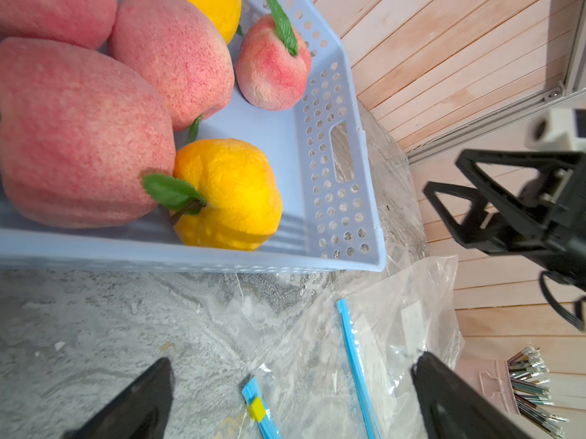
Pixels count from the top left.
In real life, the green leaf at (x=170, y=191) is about 0.035 meters long.
